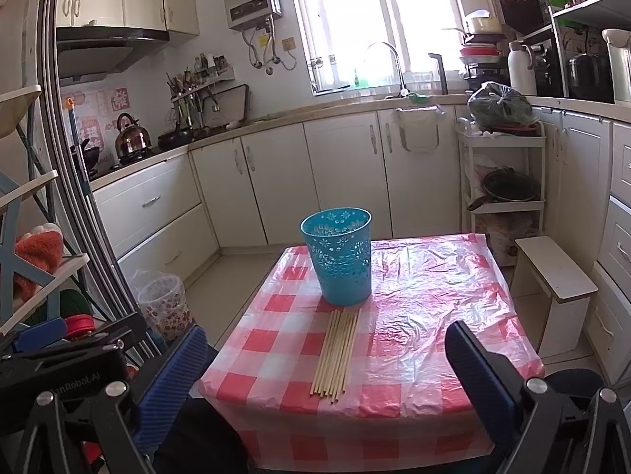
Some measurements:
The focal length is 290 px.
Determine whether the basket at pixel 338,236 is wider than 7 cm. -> yes
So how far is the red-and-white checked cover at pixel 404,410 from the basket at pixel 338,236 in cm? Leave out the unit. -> 28.9
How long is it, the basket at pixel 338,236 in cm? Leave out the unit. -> 19.6
